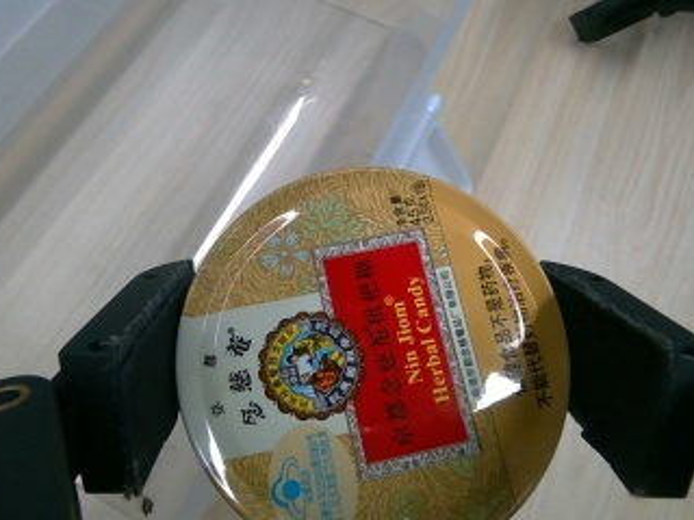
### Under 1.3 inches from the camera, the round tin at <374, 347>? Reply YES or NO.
NO

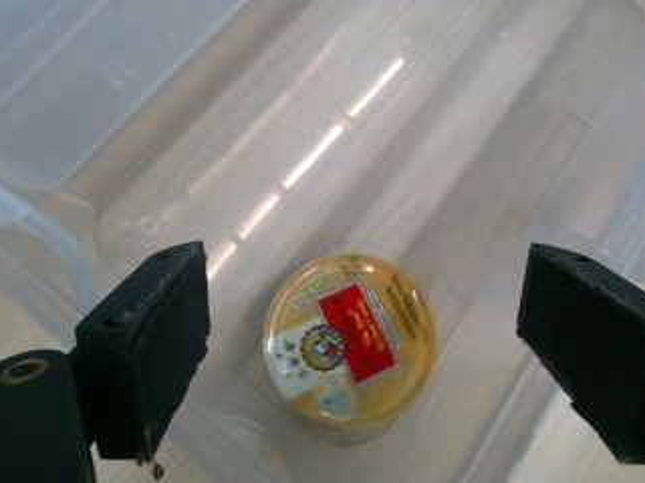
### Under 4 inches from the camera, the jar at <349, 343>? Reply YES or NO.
NO

